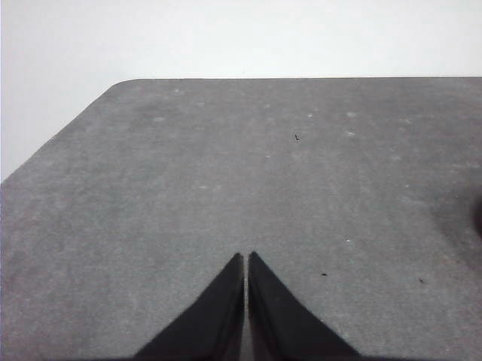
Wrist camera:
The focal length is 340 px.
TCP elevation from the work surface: 11.5 cm
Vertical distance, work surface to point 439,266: 0.0 cm
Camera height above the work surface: 20.8 cm
